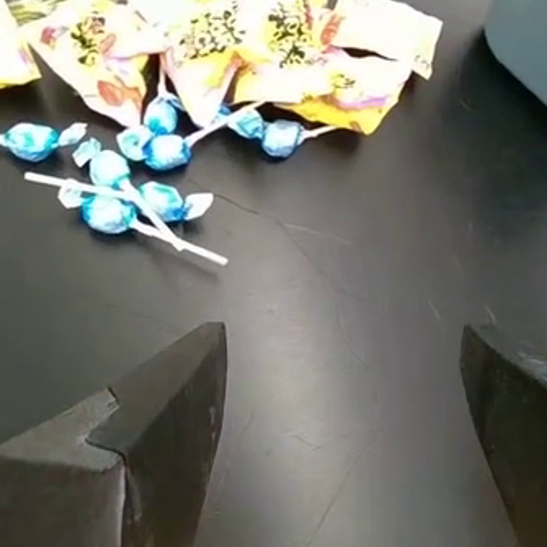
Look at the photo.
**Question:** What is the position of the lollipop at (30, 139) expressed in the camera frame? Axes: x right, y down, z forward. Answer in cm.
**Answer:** (-13.8, -6.1, 27.7)

